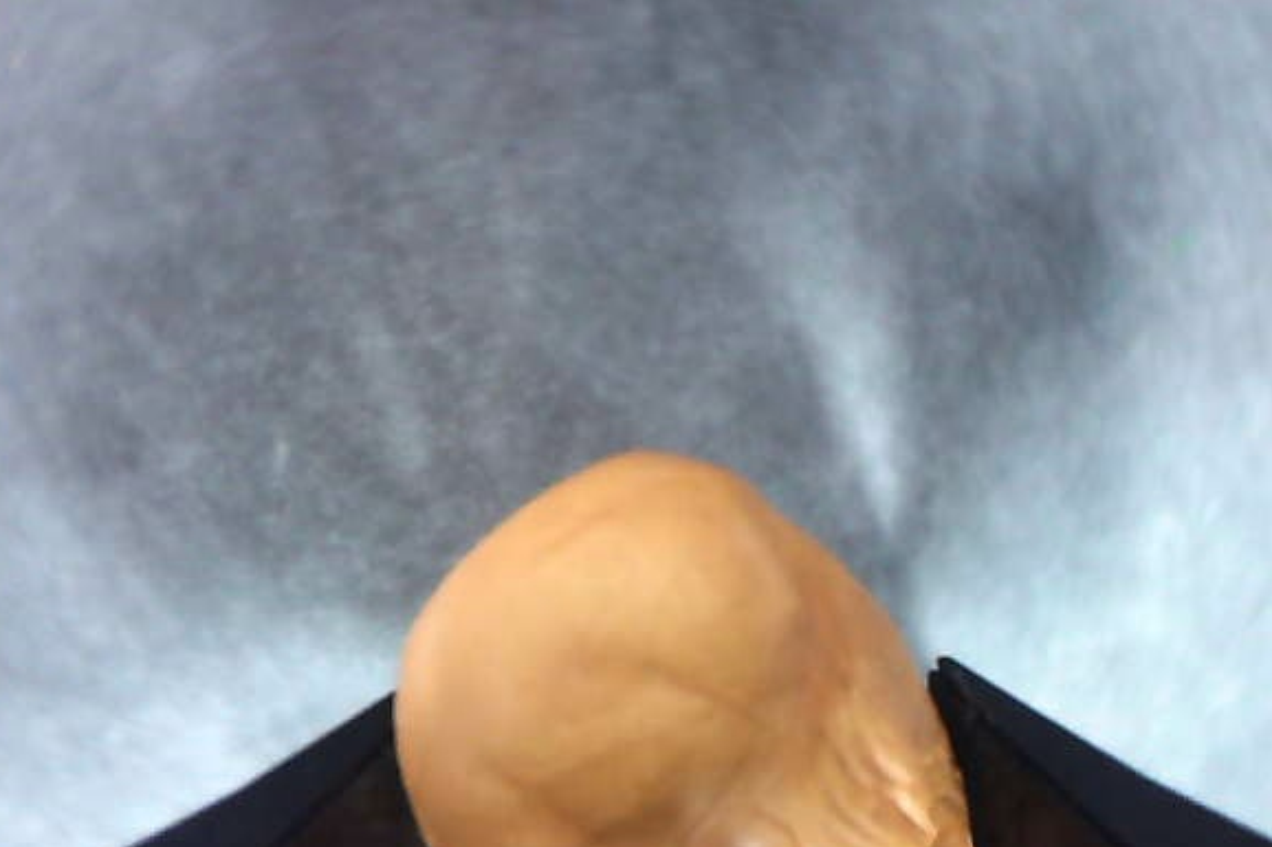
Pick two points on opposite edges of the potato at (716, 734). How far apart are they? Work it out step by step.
True size ≈ 5.7 cm
Edge pixels: (397, 734), (945, 734)
Size in pixels = 945 - 397 = 548 px
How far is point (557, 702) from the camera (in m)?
0.092
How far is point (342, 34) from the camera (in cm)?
12.0
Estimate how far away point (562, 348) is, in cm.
13.4
